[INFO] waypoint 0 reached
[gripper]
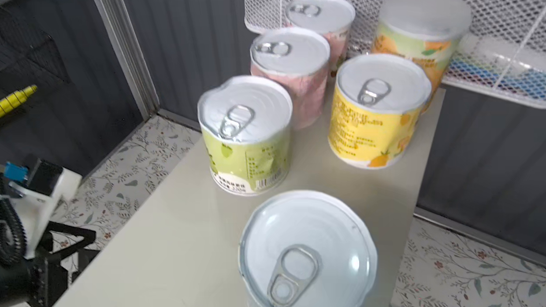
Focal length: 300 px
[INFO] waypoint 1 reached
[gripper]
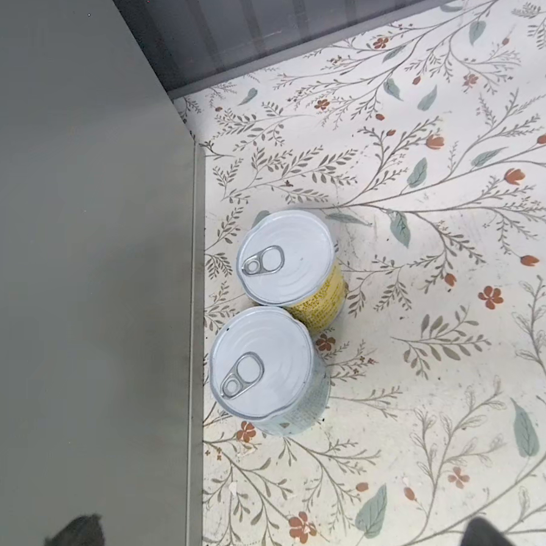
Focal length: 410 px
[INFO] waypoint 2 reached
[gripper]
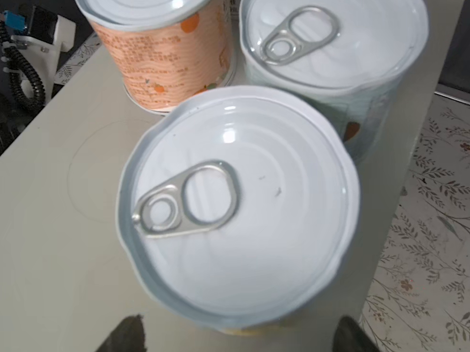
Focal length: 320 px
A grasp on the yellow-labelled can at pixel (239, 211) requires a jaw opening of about 0.07 m.
